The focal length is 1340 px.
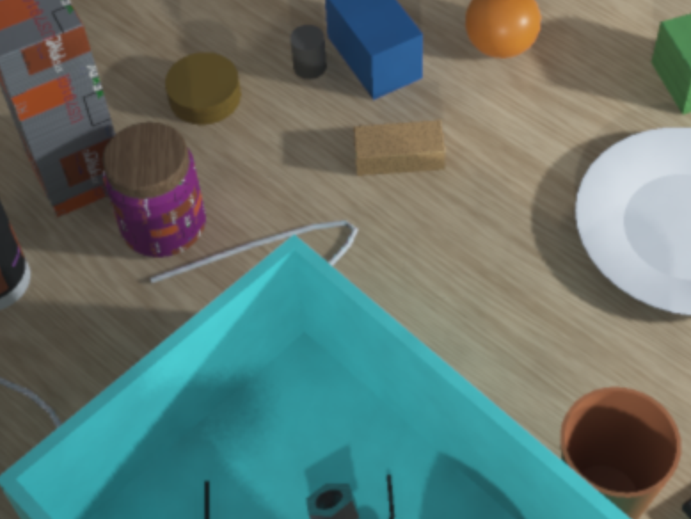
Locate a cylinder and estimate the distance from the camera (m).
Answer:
(203,87), 1.156 m

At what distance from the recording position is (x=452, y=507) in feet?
3.159

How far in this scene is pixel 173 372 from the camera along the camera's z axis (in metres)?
0.928

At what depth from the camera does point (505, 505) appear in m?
0.954

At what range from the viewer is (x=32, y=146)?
1.035 meters

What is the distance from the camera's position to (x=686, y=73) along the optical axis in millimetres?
1115

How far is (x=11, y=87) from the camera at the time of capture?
97.6 cm

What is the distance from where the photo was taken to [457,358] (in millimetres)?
1030

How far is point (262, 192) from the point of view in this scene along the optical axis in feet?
3.680

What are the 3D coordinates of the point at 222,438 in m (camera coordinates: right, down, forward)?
(-0.090, 0.132, 0.999)

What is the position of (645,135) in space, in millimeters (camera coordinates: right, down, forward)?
(251, -103, 1118)
